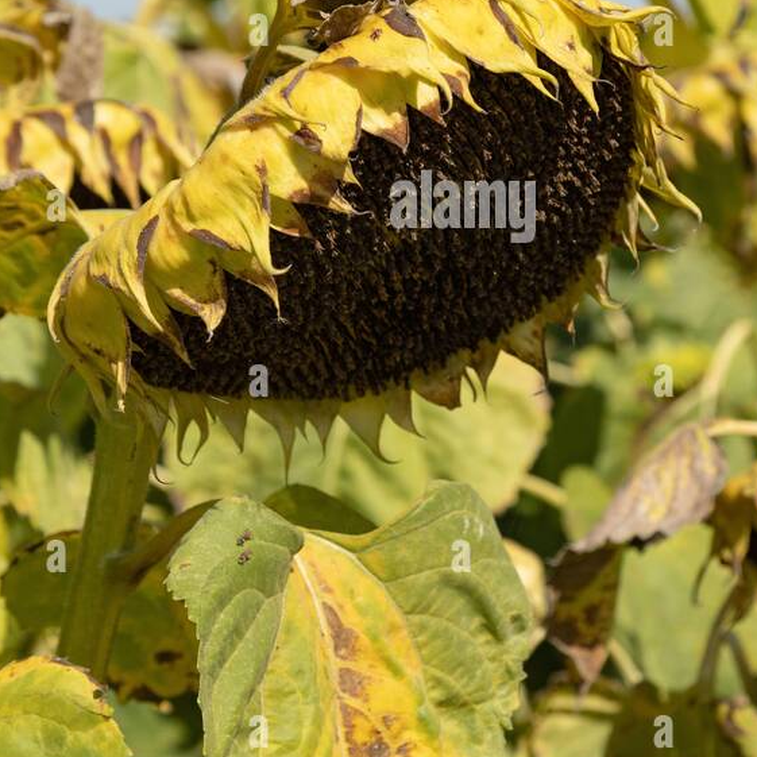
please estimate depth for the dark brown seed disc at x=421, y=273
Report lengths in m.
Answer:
0.847m
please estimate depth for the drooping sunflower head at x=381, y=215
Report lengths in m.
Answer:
0.826m
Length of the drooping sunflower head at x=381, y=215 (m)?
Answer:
0.191m
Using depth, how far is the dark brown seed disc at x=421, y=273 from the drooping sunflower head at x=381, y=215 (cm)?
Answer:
2.9cm
